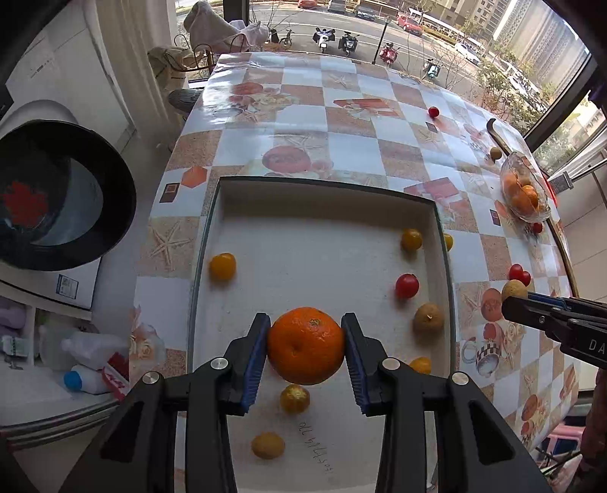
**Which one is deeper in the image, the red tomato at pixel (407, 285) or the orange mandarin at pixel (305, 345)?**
The red tomato.

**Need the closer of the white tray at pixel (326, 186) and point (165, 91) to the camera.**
The white tray at pixel (326, 186).

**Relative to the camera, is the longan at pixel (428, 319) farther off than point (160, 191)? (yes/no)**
No.

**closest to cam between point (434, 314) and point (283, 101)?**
Point (434, 314).

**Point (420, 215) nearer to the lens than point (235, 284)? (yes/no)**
No.

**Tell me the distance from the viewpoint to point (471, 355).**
19.1 cm.

